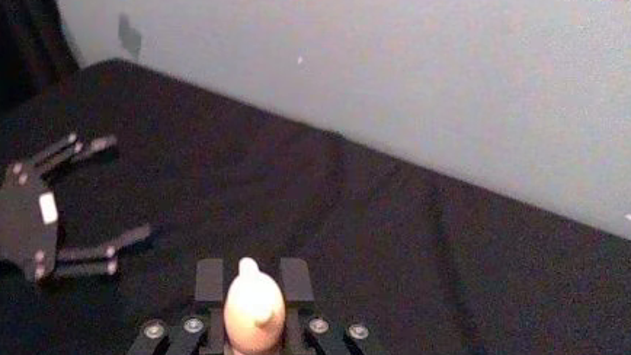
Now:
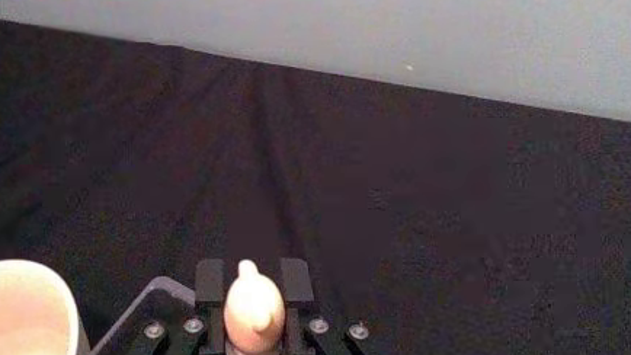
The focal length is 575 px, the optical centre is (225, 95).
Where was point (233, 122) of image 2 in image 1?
[410, 242]
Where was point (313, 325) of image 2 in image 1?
on the gripper
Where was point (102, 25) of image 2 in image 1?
[251, 93]
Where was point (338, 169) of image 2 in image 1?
[547, 332]
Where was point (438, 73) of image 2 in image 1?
out of view
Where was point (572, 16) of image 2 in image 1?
out of view
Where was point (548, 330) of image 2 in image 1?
out of view
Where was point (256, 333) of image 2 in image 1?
moved
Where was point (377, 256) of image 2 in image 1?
out of view
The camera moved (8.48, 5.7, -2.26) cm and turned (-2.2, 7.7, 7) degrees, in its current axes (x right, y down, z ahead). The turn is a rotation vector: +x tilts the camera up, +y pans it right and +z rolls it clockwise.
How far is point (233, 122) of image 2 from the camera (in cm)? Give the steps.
Match in image 1: (410, 242)
Lens distortion: small
Corrected for the turn = (410, 242) rotated by (2.2, -7.7, -7) degrees = (341, 196)
Parallax in x = 341 - 233 = 108 px
Pixels from centre = 341 - 225 = 116 px
Depth = (focal length * move right - pixels from centre * move ahead) / parallax = (575 * 8.48 - 116 * (-2.26)) / 108 = (4876 - (-262.16)) / 108 = 5138.16 / 108 = 47.6 cm
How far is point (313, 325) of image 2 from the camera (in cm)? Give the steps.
Match in image 1: it moves with the camera, so can't triangulate
Depth ~ 13.7 cm
